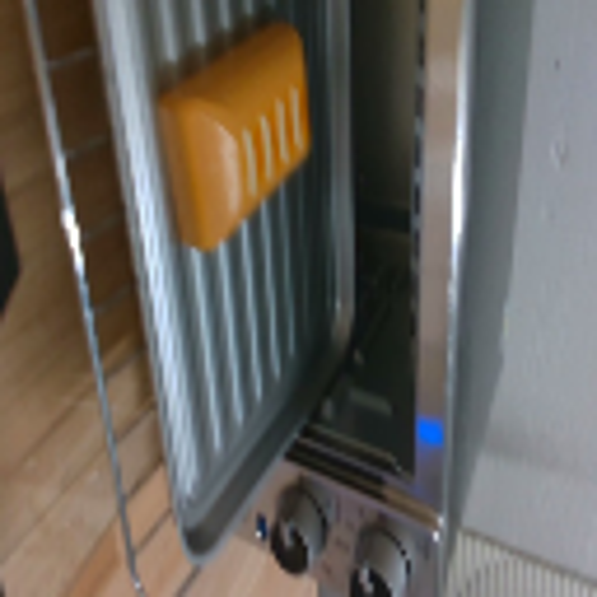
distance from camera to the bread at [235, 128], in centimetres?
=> around 26.2 centimetres
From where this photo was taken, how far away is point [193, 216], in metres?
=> around 0.273 metres
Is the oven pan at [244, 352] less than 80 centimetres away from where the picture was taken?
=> yep
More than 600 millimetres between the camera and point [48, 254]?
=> nope
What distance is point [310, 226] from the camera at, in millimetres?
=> around 402 millimetres
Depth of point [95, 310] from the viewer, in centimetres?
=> around 37.6 centimetres
